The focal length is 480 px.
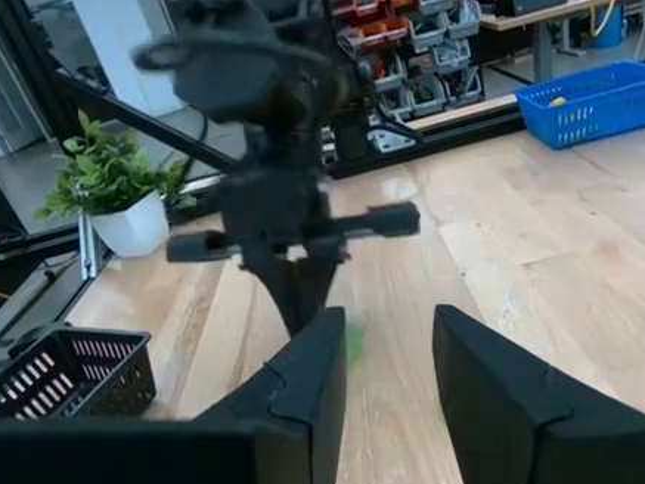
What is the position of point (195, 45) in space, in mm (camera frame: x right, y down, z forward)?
(-69, -108, 264)

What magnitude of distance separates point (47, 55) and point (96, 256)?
25.4 cm

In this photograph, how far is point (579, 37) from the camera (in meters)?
3.436

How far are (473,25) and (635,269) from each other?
195.6cm

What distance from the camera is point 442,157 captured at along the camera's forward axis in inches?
25.33

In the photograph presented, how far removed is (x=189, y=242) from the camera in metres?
0.344

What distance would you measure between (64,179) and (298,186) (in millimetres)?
429

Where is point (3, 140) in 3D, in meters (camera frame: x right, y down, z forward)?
(-2.707, -0.859, 4.129)

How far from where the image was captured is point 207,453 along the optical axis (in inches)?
1.38

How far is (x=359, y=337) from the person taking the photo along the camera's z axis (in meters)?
0.364

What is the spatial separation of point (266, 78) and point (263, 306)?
235 mm

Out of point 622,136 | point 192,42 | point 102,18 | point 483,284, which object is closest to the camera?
point 192,42

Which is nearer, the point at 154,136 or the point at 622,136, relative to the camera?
the point at 622,136

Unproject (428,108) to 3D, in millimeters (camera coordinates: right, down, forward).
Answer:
(491, -615, 2185)

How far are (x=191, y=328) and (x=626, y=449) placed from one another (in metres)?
0.432

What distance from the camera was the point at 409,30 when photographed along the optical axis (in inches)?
81.80

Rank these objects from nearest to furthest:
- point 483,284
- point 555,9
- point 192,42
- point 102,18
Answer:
point 192,42 < point 483,284 < point 555,9 < point 102,18

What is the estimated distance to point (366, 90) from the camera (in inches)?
24.91

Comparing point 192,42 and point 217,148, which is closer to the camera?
point 192,42

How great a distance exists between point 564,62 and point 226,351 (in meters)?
3.808

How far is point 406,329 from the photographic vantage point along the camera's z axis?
355 millimetres

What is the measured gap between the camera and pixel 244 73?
0.861ft
